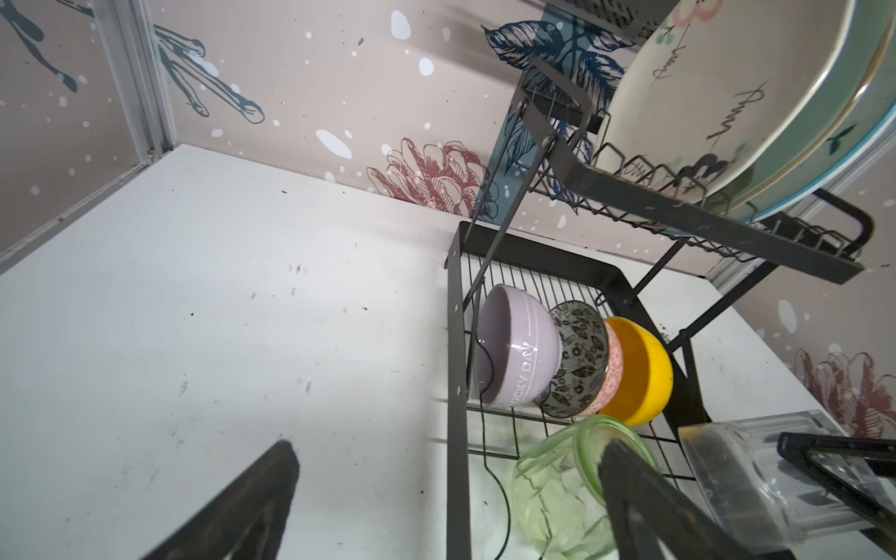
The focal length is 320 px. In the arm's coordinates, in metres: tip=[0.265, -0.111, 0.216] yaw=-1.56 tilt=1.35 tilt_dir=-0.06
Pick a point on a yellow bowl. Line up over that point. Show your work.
Yellow bowl: pixel (639, 401)
Where the gripper would land: below the picture
Error right in the picture ≈ 0.234 m
Error up in the picture ≈ 0.114 m
Picture right, in the arm's axes = (cos(yaw), sin(yaw)) = (cos(-1.56), sin(-1.56)) = (0.011, -1.000)
Picture up, in the arm's axes = (-sin(yaw), cos(yaw)) = (1.000, 0.011)
Move = error right × picture right + error up × picture up = 0.234 × (0.011, -1.000) + 0.114 × (1.000, 0.011) = (0.117, -0.233) m
Goal = tip + move = (0.265, -0.111) + (0.117, -0.233) = (0.382, -0.344) m
Length of the move = √(0.117² + (-0.233)²) = 0.261 m
Lined up to begin with (within 0.02 m)? 0.261 ≥ 0.02, so no
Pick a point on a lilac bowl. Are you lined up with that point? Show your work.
Lilac bowl: pixel (521, 346)
Where the gripper would land: below the picture
Error right in the picture ≈ 0.098 m
Error up in the picture ≈ 0.125 m
Picture right, in the arm's axes = (cos(yaw), sin(yaw)) = (cos(-1.56), sin(-1.56)) = (0.011, -1.000)
Picture up, in the arm's axes = (-sin(yaw), cos(yaw)) = (1.000, 0.011)
Move = error right × picture right + error up × picture up = 0.098 × (0.011, -1.000) + 0.125 × (1.000, 0.011) = (0.126, -0.097) m
Goal = tip + move = (0.265, -0.111) + (0.126, -0.097) = (0.391, -0.208) m
Length of the move = √(0.126² + (-0.097)²) = 0.159 m
Lined up (within 0.02 m)? 0.159 ≥ 0.02, so no
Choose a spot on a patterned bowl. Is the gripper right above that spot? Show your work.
Patterned bowl: pixel (583, 383)
Where the gripper would land: below the picture
Error right in the picture ≈ 0.178 m
Error up in the picture ≈ 0.124 m
Picture right, in the arm's axes = (cos(yaw), sin(yaw)) = (cos(-1.56), sin(-1.56)) = (0.011, -1.000)
Picture up, in the arm's axes = (-sin(yaw), cos(yaw)) = (1.000, 0.011)
Move = error right × picture right + error up × picture up = 0.178 × (0.011, -1.000) + 0.124 × (1.000, 0.011) = (0.126, -0.177) m
Goal = tip + move = (0.265, -0.111) + (0.126, -0.177) = (0.391, -0.288) m
Length of the move = √(0.126² + (-0.177)²) = 0.217 m
Lined up (within 0.02 m)? 0.217 ≥ 0.02, so no
